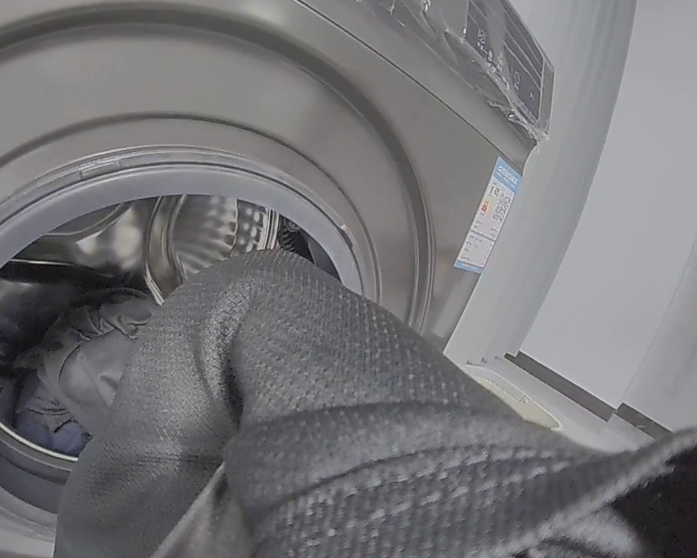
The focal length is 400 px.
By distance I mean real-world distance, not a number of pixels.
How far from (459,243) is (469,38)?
17.9cm

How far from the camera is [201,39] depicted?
15.7cm

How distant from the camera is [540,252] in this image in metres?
2.032

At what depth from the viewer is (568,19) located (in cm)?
140.2

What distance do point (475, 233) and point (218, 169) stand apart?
0.266 meters

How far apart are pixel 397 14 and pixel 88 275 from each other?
444 millimetres

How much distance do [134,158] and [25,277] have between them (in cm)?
36.5

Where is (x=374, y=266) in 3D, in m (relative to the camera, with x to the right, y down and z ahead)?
(0.020, -0.010, 0.312)

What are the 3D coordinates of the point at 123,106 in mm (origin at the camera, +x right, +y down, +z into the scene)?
(-102, -79, 151)

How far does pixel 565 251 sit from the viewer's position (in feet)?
7.764

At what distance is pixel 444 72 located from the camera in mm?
256

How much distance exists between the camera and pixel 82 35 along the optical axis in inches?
4.82

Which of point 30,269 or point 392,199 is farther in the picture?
point 30,269

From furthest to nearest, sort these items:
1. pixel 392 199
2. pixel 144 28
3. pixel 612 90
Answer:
pixel 612 90 → pixel 392 199 → pixel 144 28

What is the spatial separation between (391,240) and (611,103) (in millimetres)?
2608

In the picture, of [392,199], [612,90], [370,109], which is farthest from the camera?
[612,90]

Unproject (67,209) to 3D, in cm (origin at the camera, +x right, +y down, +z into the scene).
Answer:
(-12.7, -3.0, 14.9)

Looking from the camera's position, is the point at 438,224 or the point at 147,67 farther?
the point at 438,224

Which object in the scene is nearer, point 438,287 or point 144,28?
point 144,28

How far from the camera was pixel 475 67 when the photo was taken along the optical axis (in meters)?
0.269

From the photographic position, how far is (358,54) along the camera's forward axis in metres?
0.208

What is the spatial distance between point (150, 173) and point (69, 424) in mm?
313

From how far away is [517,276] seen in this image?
1.947 metres
